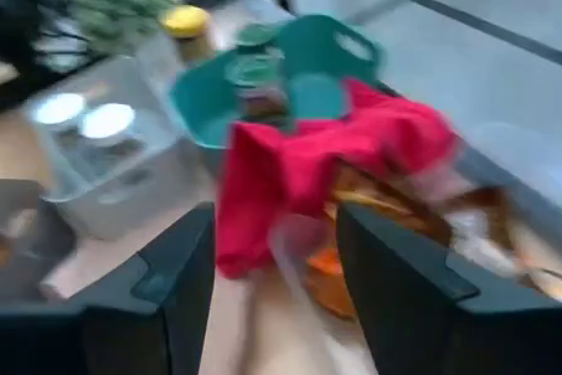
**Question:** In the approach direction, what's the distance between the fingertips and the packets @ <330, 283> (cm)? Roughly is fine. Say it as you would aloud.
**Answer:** Fifteen centimetres.

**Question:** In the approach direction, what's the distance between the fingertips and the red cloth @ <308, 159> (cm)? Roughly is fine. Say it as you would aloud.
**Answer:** Eighteen centimetres.

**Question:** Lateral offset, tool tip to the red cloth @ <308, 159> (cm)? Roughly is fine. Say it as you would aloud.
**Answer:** Right four centimetres.

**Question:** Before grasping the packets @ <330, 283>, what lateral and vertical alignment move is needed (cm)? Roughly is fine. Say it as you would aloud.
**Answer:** Right six centimetres, then down fourteen centimetres.

